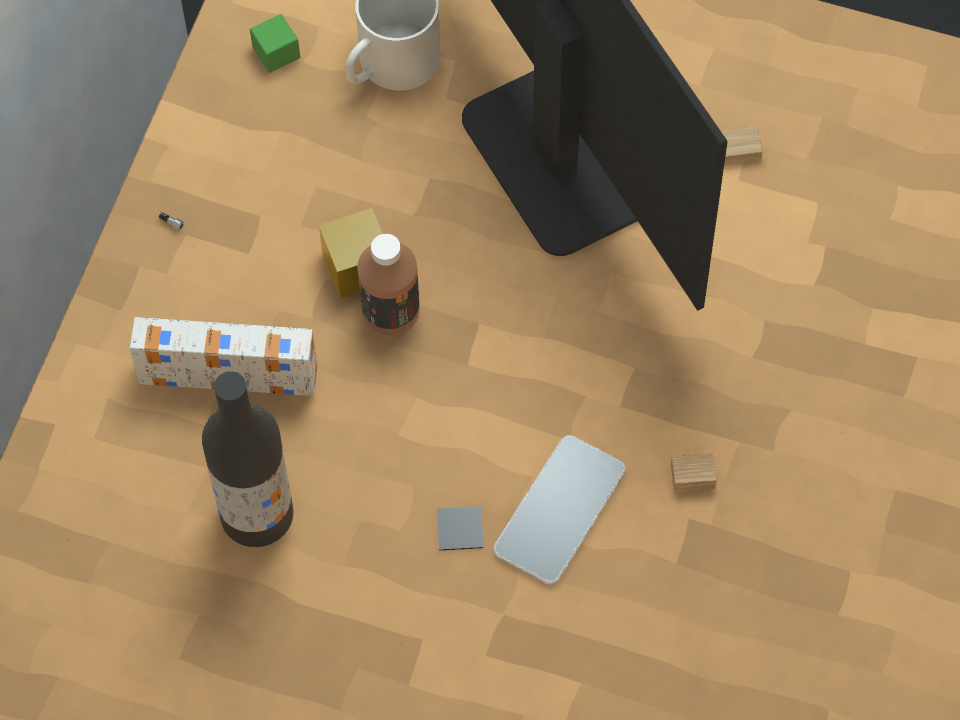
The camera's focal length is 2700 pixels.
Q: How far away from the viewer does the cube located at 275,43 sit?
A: approx. 299 cm
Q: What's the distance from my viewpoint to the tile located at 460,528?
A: approx. 277 cm
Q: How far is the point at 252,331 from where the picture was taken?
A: approx. 278 cm
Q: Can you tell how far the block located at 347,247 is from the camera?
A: approx. 286 cm
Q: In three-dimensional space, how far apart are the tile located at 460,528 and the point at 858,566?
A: approx. 41 cm
